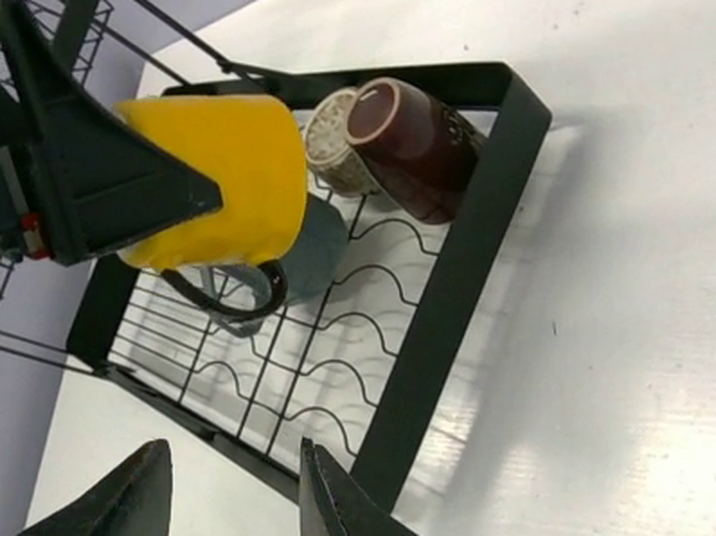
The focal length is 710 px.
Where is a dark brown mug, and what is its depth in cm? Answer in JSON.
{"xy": [412, 141], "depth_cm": 40.5}
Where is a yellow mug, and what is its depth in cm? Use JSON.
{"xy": [240, 141], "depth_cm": 34.0}
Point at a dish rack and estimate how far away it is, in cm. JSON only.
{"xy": [348, 367], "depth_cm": 50.3}
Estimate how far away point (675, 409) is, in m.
0.354
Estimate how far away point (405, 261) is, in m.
0.489
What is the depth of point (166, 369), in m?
0.666
